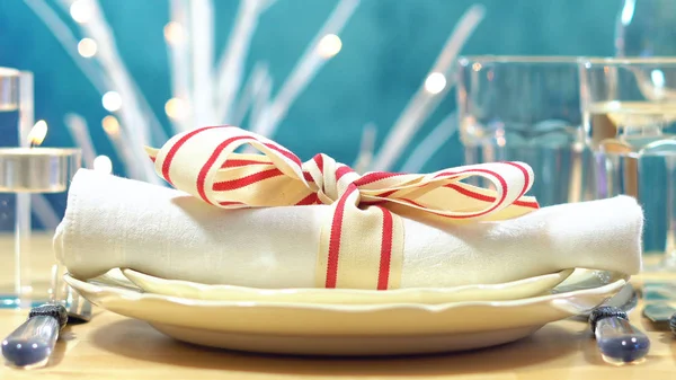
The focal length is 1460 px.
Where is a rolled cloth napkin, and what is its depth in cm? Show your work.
Location: (329, 222)
Endpoints: (68, 213), (640, 236)
Span in pixels = √((640 - 68)² + (236 - 213)²) = 572 px
Actual span ≈ 24.7 cm
Depth = focal length × actual span / span in pixels = 1460 × 24.7 / 572 = 63.0 cm
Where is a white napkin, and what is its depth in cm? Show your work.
Location: (293, 241)
Endpoints: (54, 237), (640, 246)
Span in pixels = √((640 - 54)² + (246 - 237)²) = 586 px
Actual span ≈ 25.2 cm
Depth = focal length × actual span / span in pixels = 1460 × 25.2 / 586 = 62.8 cm
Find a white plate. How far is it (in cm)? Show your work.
Location: (353, 320)
Endpoints: (87, 298), (623, 284)
Span in pixels = √((623 - 87)² + (298 - 284)²) = 536 px
Actual span ≈ 21.8 cm
Depth = focal length × actual span / span in pixels = 1460 × 21.8 / 536 = 59.4 cm
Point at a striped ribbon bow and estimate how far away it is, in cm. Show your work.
Location: (346, 194)
Endpoints: (157, 167), (535, 208)
Span in pixels = √((535 - 157)² + (208 - 167)²) = 380 px
Actual span ≈ 16.6 cm
Depth = focal length × actual span / span in pixels = 1460 × 16.6 / 380 = 63.8 cm
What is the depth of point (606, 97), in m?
0.844
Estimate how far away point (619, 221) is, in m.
0.639
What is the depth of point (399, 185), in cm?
64.4
